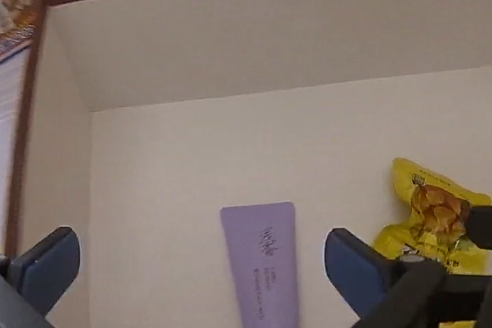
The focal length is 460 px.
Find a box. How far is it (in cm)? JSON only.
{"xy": [274, 18], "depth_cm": 28.0}
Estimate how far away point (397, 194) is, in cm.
26.9
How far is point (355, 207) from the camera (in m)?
0.286
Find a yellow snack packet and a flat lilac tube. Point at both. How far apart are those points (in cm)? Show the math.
Yellow snack packet: pixel (436, 217), depth ≈ 25.7 cm
Flat lilac tube: pixel (262, 279), depth ≈ 24.6 cm
Gap across the image ≈ 11.5 cm
Depth gap = 25.7 - 24.6 = 1.1 cm
Distance = √(gap across the image² + depth gap²) = √(11.5² + 1.1²) = 11.6 cm
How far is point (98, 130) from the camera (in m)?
0.328
